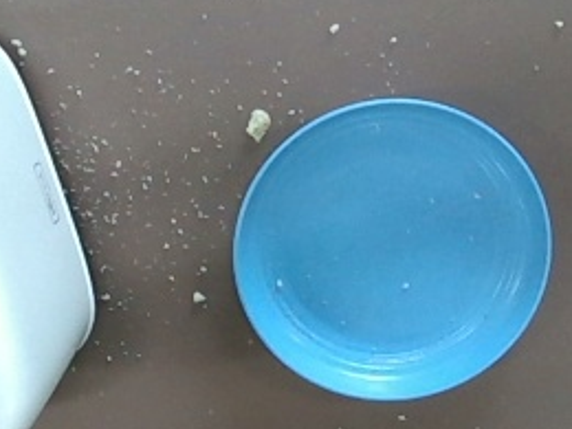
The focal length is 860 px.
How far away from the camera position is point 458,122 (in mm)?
516

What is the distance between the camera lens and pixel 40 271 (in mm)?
458

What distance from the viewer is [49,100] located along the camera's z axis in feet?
1.733

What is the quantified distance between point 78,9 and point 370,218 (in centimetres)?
22.3

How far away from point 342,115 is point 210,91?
0.084 meters

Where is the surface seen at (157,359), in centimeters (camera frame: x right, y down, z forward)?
(-8.8, 9.8, 57.6)

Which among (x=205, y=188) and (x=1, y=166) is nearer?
(x=1, y=166)

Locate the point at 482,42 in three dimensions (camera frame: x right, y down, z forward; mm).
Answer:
(120, -105, 525)

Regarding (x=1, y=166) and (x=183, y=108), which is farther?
(x=183, y=108)

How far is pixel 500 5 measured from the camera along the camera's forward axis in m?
0.519

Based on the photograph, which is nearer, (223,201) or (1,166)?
(1,166)

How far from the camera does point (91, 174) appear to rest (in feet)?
1.776

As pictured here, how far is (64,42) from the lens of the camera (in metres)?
0.519

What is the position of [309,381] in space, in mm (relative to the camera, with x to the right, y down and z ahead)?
(15, 113, 582)

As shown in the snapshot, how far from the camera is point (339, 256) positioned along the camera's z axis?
0.553 m

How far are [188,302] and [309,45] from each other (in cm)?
18.5

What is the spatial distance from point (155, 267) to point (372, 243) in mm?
143

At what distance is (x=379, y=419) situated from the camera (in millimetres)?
590

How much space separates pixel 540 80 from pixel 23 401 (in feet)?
1.165

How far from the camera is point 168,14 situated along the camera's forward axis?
0.516 metres

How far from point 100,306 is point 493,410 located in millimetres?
277
